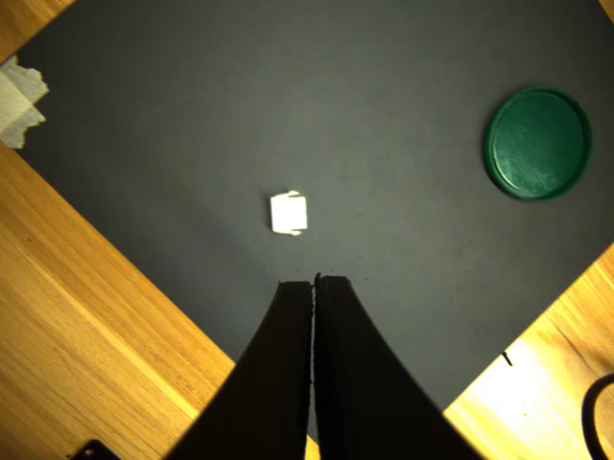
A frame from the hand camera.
(1) Does the flat round dark-green plastic lid fit in 10 cm of space side to side? Yes or no?
Solution: Yes.
(2) How far is the flat round dark-green plastic lid from me, looking through this camera? Measure in cm. Roughly is fine.
Solution: 38
